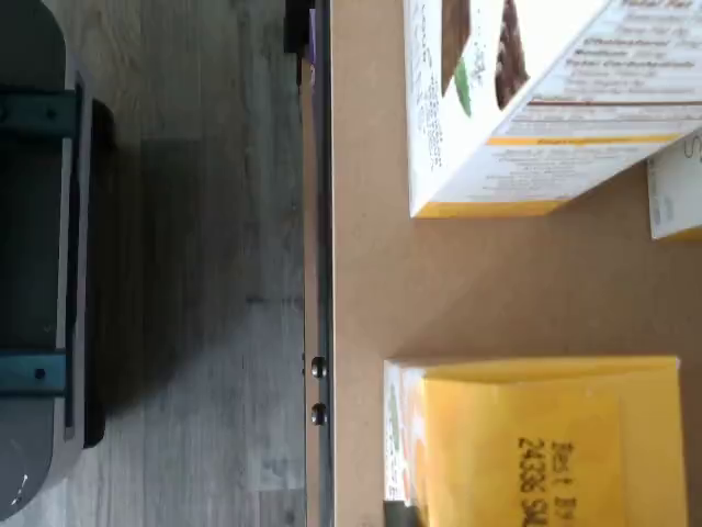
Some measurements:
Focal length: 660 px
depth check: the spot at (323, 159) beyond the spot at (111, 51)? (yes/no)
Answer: no
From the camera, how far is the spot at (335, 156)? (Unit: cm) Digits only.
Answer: 25.0
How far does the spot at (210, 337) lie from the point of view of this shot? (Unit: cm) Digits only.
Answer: 95.1
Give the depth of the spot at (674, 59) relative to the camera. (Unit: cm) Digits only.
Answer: 11.5
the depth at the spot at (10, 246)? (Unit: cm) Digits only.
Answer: 62.0
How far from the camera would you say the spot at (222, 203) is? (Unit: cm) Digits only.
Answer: 97.6
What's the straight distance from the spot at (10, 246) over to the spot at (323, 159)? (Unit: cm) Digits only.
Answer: 46.0
